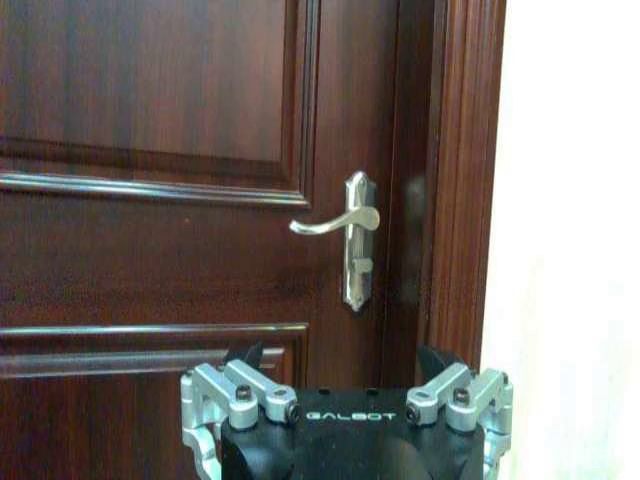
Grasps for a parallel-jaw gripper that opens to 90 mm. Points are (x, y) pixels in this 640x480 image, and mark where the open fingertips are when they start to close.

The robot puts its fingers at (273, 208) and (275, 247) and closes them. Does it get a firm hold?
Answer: No

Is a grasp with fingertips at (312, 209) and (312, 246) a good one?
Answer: Yes

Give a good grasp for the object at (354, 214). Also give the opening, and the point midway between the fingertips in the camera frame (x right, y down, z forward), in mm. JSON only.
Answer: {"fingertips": [[331, 205], [332, 239]], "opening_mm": 32, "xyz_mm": [7, -20, 419]}

